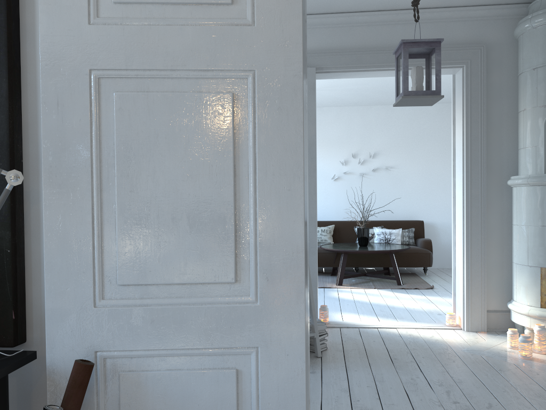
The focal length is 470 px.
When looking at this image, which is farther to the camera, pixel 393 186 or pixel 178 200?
pixel 393 186

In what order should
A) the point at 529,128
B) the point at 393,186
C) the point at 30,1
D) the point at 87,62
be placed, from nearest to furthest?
the point at 87,62, the point at 30,1, the point at 529,128, the point at 393,186

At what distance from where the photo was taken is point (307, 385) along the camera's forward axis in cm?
141

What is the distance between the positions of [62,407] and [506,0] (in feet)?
14.3

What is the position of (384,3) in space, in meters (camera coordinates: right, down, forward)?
(0.94, -1.77, 3.97)

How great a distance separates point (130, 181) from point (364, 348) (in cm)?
298

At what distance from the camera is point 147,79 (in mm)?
1212

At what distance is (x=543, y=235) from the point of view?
362cm

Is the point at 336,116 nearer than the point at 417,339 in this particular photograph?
No

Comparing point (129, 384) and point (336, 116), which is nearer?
point (129, 384)

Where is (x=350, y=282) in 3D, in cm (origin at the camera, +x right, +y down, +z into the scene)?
(111, 98, 679)

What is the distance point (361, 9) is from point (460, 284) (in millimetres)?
2576

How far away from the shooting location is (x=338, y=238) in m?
7.96

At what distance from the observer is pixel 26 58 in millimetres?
1380

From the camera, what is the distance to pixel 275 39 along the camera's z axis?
122 cm

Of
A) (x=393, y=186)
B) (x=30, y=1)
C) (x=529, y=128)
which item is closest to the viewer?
(x=30, y=1)

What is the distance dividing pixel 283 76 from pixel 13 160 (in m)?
0.80

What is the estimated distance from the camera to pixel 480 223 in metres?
4.12

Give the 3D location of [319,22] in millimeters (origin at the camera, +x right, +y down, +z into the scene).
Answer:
(416, -1702, 4217)

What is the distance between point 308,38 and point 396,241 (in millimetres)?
4189

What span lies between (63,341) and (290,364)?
0.59m

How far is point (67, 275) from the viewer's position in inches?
47.4

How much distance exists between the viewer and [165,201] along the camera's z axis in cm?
121
